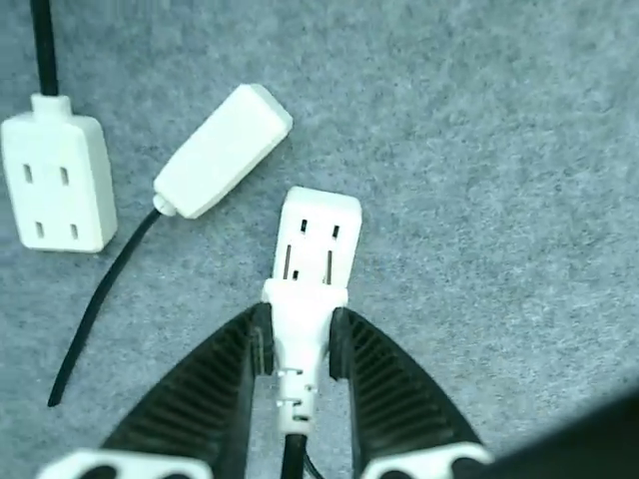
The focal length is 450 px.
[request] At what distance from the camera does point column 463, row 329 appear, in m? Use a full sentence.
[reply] Point column 463, row 329 is at a depth of 0.208 meters.
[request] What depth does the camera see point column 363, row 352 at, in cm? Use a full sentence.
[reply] The z-distance from the camera to point column 363, row 352 is 11.1 centimeters.
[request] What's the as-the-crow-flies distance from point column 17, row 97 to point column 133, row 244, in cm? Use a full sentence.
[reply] The segment joining point column 17, row 97 and point column 133, row 244 has a length of 6.8 centimeters.
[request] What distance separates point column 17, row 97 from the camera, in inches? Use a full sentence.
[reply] The distance between the lens and point column 17, row 97 is 6.6 inches.
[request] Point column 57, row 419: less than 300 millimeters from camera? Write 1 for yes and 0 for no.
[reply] 1
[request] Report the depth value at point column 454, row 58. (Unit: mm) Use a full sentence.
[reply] Along the camera's viewing axis, point column 454, row 58 is 164 millimeters out.
